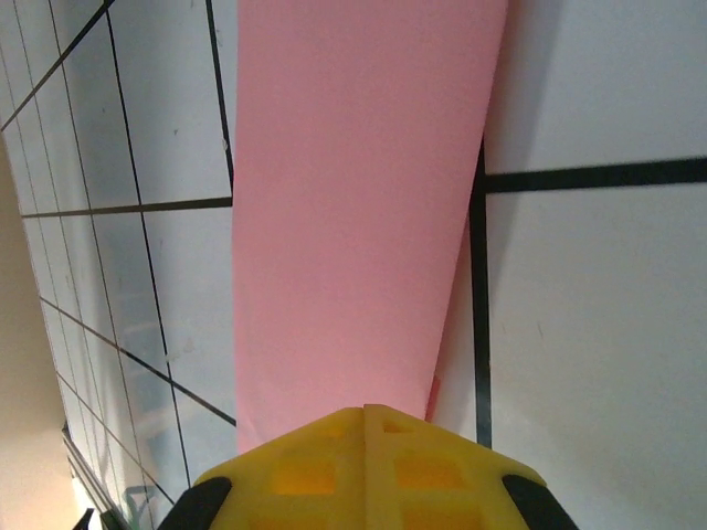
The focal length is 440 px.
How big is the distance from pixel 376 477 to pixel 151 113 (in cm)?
19.6

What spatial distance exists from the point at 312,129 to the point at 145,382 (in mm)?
239

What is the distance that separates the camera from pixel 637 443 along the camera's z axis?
78 millimetres

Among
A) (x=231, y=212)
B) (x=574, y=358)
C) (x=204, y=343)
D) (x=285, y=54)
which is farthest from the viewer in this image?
(x=204, y=343)

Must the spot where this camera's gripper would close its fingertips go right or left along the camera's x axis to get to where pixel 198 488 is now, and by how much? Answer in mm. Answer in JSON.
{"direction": "left", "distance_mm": 24}

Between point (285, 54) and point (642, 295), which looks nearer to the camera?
point (642, 295)

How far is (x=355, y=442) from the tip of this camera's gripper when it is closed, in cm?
2.0

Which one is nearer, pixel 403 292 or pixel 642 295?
pixel 642 295

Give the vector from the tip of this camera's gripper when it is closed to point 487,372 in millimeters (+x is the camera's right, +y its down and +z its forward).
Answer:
(28, -11, 5)

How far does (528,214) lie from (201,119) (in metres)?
0.133

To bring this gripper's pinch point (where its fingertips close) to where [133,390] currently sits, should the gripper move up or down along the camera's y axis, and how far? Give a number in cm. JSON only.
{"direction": "down", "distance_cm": 5.3}

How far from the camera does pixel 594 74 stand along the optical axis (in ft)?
0.237

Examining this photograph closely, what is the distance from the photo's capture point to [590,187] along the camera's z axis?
0.249ft

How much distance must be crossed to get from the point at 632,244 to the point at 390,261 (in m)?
0.053

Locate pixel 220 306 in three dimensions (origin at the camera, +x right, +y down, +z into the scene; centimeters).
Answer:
(-5.7, 1.6, 18.7)

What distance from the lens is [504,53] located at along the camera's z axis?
82 mm

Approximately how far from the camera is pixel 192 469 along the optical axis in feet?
0.836

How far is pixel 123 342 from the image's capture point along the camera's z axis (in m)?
0.308

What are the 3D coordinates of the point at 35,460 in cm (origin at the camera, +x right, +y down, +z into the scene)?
(-44.3, 26.7, 60.3)

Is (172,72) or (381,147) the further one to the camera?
(172,72)

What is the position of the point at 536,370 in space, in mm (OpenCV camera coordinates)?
(38, 21, 90)

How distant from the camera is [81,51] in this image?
253 mm

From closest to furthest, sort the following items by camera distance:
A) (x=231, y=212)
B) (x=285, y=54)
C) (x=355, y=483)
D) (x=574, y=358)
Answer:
1. (x=355, y=483)
2. (x=574, y=358)
3. (x=285, y=54)
4. (x=231, y=212)

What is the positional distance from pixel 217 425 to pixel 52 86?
0.276 m

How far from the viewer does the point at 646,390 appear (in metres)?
0.076

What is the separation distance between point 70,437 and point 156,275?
51.4 cm

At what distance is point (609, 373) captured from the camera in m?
0.080
